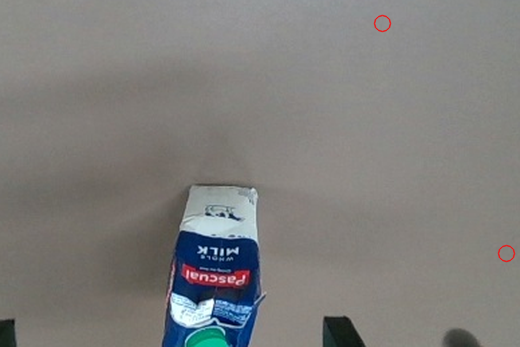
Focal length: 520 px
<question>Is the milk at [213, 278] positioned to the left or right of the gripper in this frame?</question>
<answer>right</answer>
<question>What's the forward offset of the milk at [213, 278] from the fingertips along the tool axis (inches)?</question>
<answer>9.7</answer>
